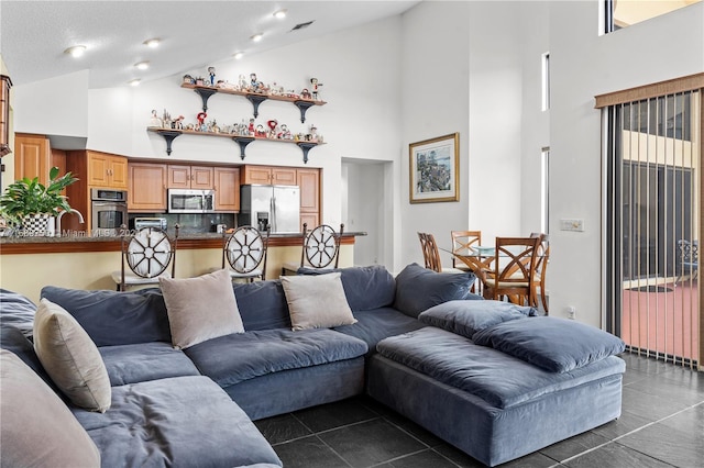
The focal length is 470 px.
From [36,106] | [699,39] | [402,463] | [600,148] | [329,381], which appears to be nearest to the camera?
[402,463]

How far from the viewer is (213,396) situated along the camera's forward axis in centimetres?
204

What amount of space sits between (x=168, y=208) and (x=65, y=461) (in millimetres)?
6205

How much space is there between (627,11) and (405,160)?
4.57 meters

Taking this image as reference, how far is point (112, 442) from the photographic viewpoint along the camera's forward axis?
1.62 meters

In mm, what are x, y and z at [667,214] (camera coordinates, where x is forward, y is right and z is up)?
(3719, 2479, 151)

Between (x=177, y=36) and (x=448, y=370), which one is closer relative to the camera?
(x=448, y=370)

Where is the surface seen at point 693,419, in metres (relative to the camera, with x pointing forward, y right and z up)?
(2.71, 1.96, -1.06)

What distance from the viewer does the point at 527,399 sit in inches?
87.7

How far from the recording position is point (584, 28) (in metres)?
4.28

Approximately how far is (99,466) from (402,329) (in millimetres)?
2276

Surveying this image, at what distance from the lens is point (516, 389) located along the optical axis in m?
2.19

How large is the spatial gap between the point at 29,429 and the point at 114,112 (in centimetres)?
607

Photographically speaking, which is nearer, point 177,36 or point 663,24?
point 663,24

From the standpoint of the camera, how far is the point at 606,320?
417cm

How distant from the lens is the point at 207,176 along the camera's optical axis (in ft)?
23.6

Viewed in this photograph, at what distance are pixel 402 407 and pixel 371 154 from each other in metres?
5.98

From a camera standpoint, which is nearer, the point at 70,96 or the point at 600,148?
the point at 600,148

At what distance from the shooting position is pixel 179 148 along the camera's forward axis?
6.77m

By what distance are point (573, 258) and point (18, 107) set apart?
20.0 feet

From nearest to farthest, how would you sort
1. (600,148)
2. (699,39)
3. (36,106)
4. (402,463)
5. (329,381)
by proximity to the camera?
(402,463)
(329,381)
(699,39)
(600,148)
(36,106)

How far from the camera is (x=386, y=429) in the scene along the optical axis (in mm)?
2602

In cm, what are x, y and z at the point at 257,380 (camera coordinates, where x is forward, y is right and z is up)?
(263, -52, -82)
